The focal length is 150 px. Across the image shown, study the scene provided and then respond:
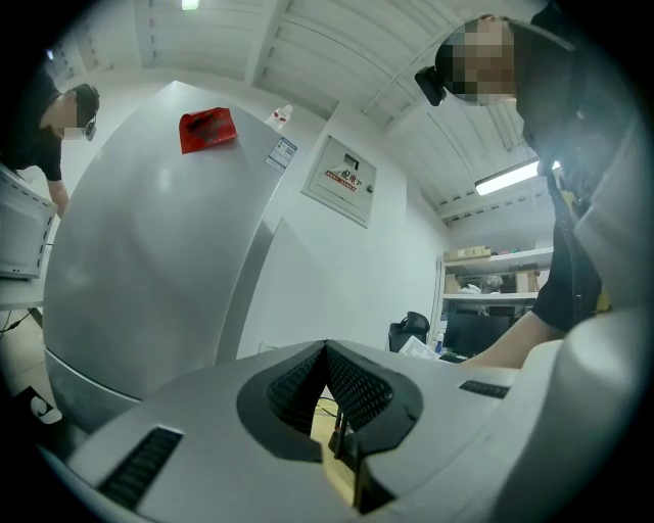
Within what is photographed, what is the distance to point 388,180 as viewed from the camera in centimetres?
116.5

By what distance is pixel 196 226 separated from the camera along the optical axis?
0.282 metres

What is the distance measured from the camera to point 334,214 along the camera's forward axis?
0.867m

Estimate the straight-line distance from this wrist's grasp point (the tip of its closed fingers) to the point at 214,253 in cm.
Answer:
33.5

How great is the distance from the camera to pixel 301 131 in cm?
107.1

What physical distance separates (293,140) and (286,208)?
74.7cm

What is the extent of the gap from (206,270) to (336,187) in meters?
0.835

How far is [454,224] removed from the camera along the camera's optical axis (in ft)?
7.390

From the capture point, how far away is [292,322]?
696mm

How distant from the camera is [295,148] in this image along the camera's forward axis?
17.51 inches

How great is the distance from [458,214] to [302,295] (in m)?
2.614

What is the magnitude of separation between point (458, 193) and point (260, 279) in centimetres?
273.3

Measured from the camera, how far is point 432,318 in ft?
5.335

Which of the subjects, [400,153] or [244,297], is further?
[400,153]

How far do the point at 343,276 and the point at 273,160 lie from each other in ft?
2.123

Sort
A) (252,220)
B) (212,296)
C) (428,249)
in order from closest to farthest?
(212,296)
(252,220)
(428,249)

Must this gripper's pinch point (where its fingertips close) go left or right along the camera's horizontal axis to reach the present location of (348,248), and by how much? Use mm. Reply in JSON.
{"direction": "right", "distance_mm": 129}

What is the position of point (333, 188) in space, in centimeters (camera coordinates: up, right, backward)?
(44.4, 5.0, -88.3)

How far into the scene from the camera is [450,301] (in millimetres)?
1742

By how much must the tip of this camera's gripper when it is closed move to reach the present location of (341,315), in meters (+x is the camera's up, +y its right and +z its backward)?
(-0.243, 0.082, -0.710)

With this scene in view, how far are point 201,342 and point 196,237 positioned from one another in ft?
0.794

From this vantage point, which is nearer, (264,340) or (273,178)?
(273,178)

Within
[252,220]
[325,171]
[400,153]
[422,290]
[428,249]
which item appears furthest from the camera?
[428,249]

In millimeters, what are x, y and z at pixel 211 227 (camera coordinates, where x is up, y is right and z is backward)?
(79, -262, -302)

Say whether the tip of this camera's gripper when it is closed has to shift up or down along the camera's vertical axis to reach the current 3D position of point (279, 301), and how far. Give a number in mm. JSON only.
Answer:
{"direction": "down", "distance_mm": 133}

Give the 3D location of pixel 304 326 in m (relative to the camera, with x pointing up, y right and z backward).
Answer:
(-0.319, -0.104, -0.718)
